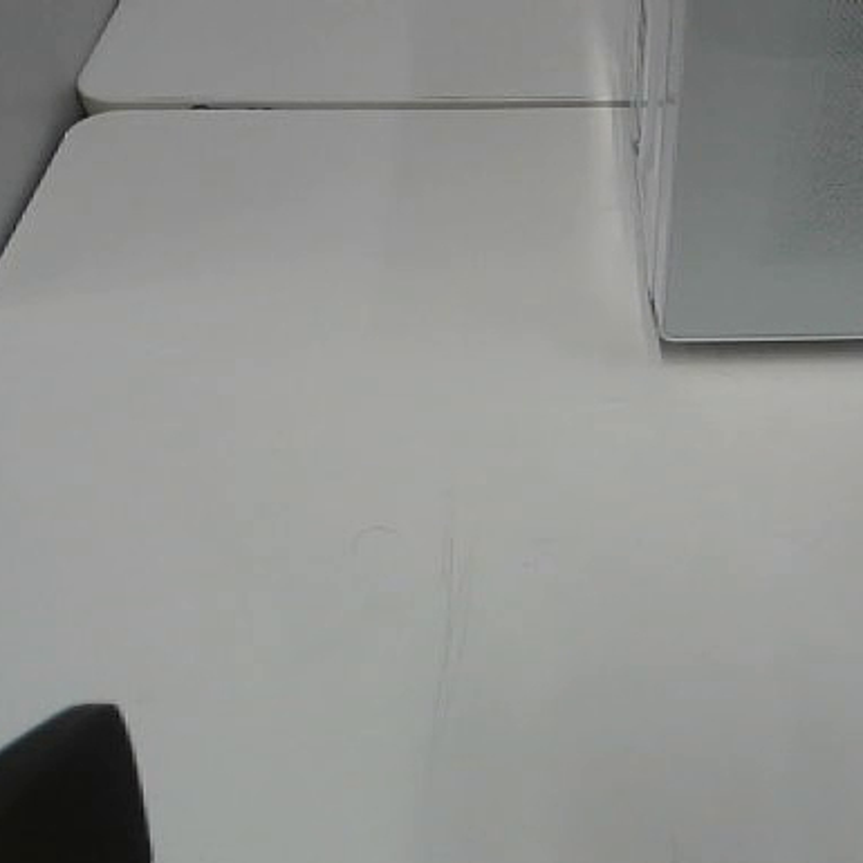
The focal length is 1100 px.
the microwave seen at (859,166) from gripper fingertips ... 15.6 in
